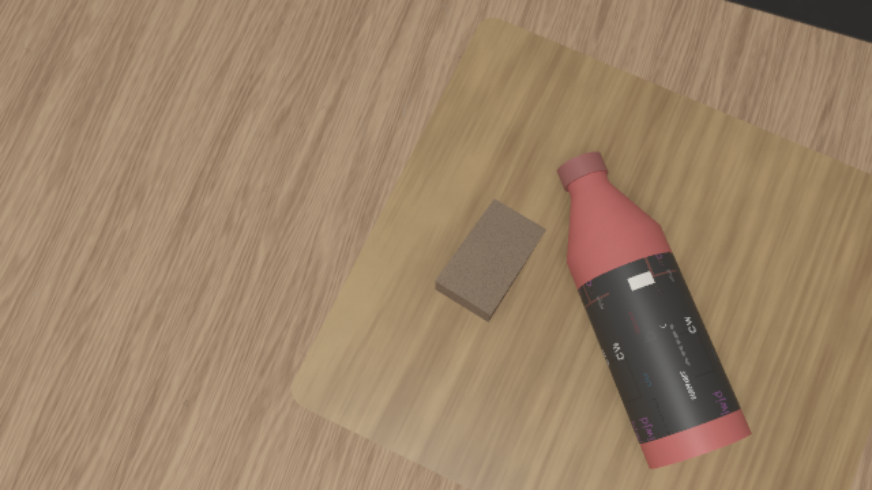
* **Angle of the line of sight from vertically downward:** 15°
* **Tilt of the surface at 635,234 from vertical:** 79°
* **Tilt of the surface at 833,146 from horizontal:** 0°
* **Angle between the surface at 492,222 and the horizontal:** 19°
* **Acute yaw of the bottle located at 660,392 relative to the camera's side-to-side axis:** 71°
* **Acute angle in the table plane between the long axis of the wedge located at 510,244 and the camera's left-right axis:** 58°
